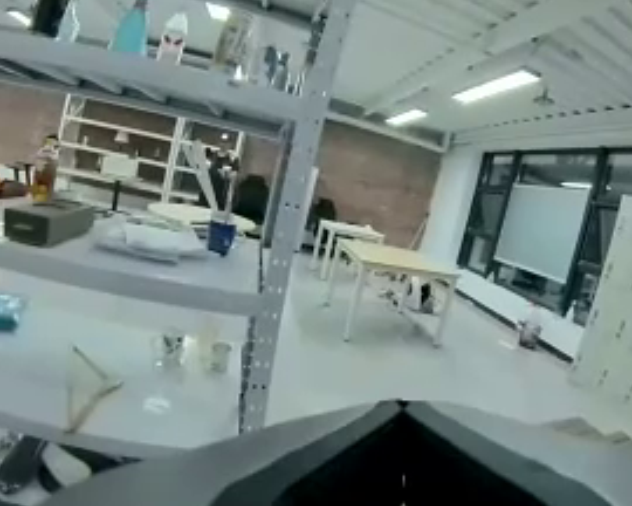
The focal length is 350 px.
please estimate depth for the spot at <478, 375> approximately 2.73 m
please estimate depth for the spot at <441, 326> approximately 3.23 m
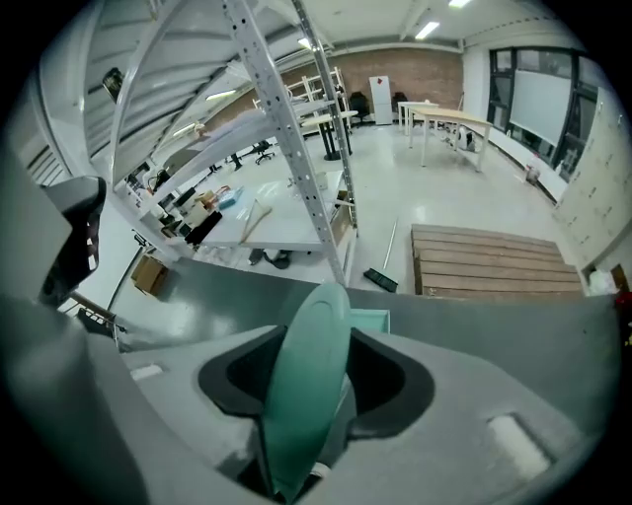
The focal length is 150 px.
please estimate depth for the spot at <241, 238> approximately 0.72 m
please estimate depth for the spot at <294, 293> approximately 0.79 m
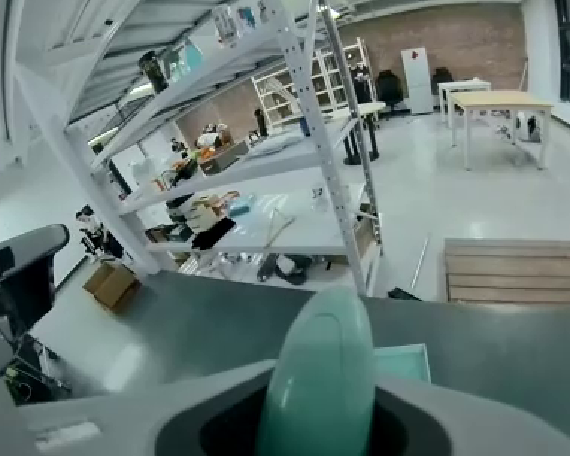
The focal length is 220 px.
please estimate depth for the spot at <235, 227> approximately 1.50 m
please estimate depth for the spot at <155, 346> approximately 1.28 m
